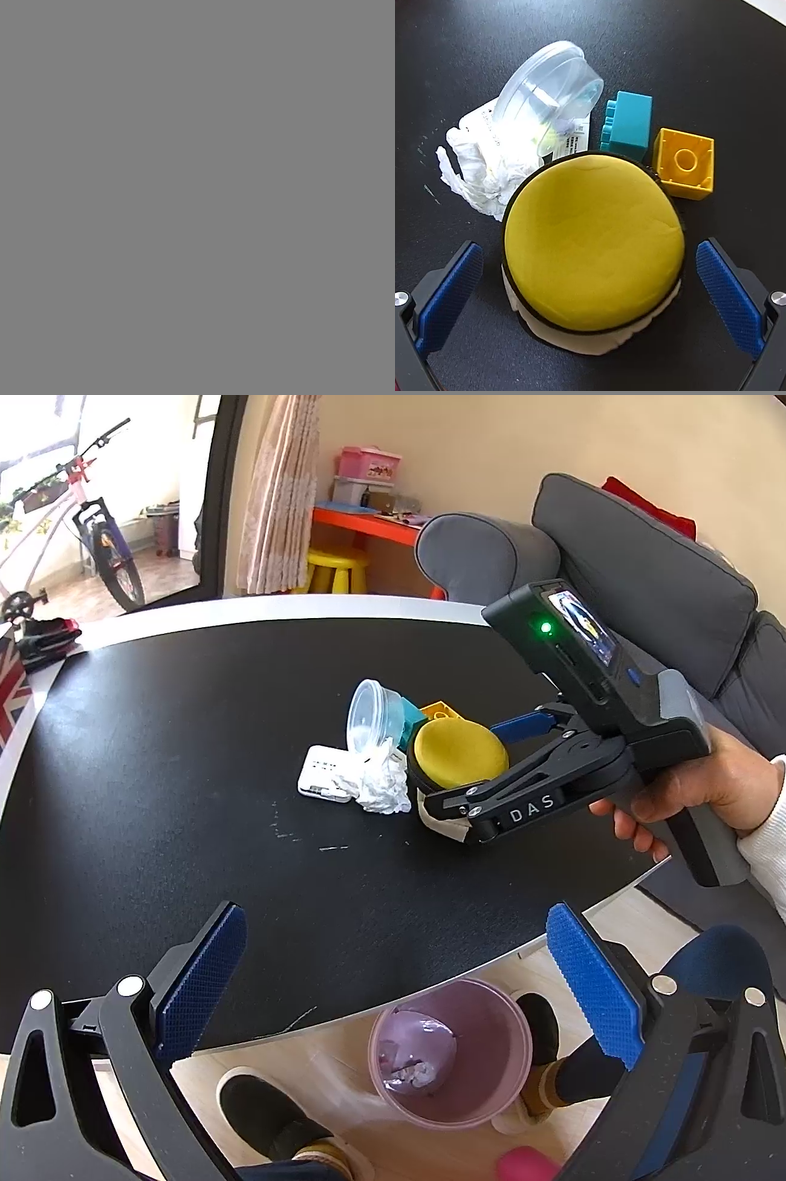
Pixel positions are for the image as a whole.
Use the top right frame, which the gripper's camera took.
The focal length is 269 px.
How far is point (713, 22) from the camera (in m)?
0.208
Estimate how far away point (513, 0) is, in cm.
21.6
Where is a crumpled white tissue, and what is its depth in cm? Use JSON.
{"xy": [477, 169], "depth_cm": 11.7}
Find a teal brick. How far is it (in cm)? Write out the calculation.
Pixel: (626, 126)
Edge pixels: (604, 120), (650, 130)
Span in the image = sqrt((650 - 604)^2 + (130 - 120)^2) = 47 px
True span: about 2.4 cm
Distance from the camera = focal length * true span / span in the image = 269 * 2.4 / 47 = 13.7 cm
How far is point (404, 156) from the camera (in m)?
0.160
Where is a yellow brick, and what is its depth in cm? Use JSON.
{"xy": [686, 163], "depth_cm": 13.6}
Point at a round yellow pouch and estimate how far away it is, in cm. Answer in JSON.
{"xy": [594, 243], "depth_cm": 9.7}
